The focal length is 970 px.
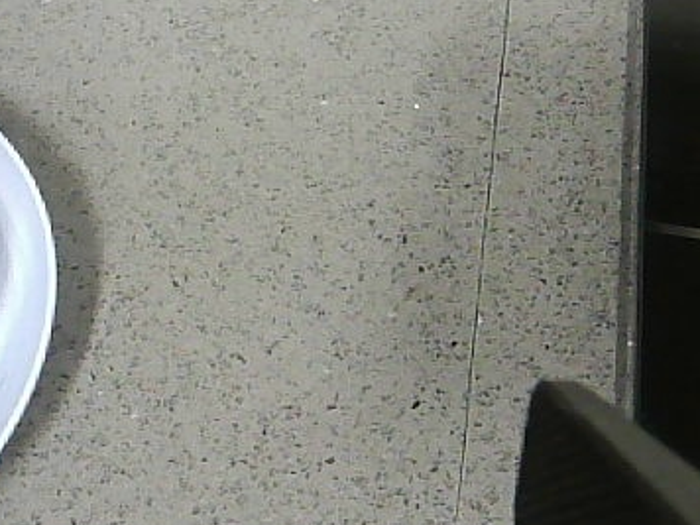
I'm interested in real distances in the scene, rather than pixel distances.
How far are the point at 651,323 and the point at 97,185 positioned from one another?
233mm

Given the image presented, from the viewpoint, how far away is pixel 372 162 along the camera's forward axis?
42.2 cm

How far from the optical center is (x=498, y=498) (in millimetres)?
366

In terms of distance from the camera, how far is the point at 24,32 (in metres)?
0.446

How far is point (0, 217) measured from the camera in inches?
15.31

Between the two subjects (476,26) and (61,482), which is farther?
(476,26)

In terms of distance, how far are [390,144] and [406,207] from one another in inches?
1.24

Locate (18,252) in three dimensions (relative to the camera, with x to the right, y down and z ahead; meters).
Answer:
(-0.133, -0.004, 0.383)

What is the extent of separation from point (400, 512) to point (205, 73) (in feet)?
0.691

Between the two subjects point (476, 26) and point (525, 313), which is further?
point (476, 26)

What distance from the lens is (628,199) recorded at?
419 millimetres

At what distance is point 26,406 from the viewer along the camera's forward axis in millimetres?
370

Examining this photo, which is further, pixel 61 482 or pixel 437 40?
pixel 437 40

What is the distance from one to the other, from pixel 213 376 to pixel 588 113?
201mm

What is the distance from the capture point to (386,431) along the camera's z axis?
0.374m

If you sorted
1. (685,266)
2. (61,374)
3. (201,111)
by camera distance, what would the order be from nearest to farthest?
(61,374), (685,266), (201,111)

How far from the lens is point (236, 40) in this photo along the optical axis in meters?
0.448

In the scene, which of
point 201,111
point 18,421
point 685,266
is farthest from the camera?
point 201,111

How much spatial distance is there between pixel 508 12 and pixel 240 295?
0.187 m

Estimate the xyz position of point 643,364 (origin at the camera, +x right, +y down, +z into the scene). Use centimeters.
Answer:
(11.1, 3.8, 38.6)

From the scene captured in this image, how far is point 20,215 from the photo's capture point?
38.4cm

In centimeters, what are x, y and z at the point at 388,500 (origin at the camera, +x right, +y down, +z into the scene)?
(1.3, 8.6, 36.4)

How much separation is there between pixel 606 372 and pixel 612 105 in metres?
0.123
